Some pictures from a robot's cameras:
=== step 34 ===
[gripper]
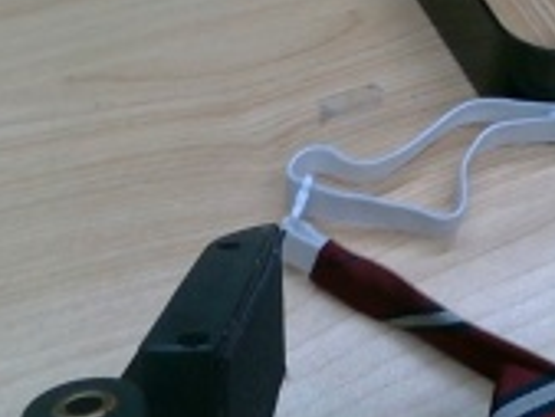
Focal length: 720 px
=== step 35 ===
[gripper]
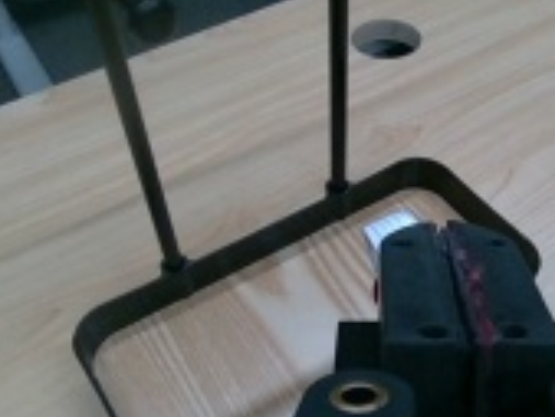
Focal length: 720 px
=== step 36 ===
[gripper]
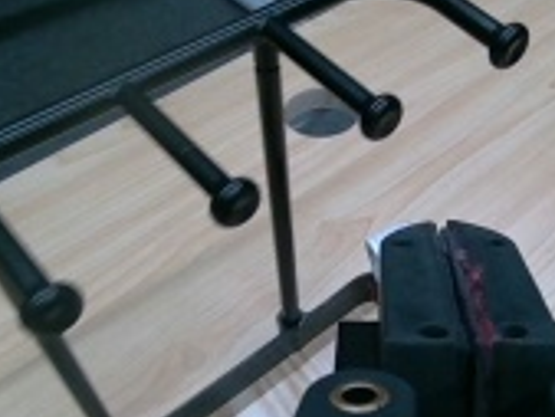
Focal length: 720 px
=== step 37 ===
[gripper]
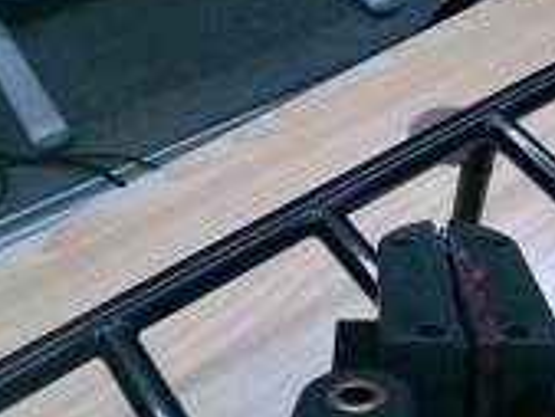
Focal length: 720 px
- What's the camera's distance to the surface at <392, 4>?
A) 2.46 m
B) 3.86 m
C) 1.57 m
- C) 1.57 m
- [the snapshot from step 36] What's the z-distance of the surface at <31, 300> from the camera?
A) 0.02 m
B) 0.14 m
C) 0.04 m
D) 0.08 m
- B) 0.14 m
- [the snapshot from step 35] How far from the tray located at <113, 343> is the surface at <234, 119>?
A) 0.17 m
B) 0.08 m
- A) 0.17 m
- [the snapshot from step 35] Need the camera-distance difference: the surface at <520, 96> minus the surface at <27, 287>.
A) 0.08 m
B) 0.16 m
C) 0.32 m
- A) 0.08 m
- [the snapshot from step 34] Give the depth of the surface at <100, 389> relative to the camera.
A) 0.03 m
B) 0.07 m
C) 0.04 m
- B) 0.07 m
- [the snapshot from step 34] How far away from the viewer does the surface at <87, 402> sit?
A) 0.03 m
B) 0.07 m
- B) 0.07 m
